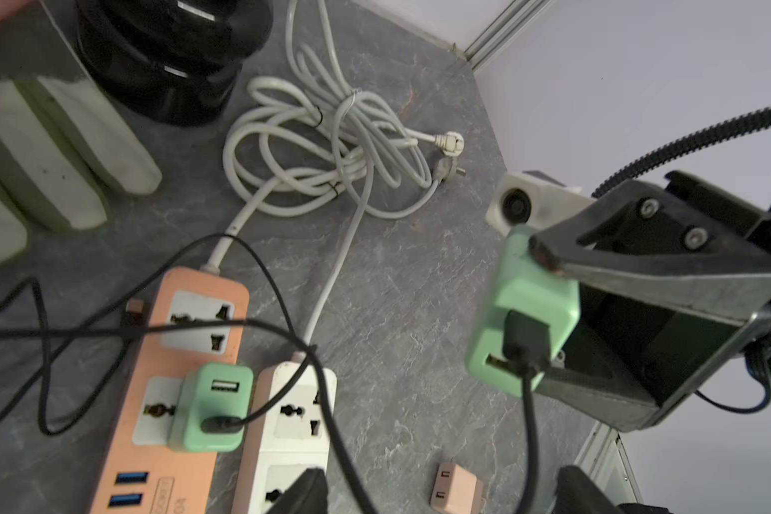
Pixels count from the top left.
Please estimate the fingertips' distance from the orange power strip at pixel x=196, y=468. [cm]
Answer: roughly 17.0 cm
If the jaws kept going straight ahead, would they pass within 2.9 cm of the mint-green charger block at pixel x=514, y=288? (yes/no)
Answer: no
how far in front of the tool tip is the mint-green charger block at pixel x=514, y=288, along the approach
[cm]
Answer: roughly 2.3 cm
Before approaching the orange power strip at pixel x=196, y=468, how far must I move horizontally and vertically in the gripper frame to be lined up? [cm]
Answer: left: 13.5 cm, then down: 7.9 cm
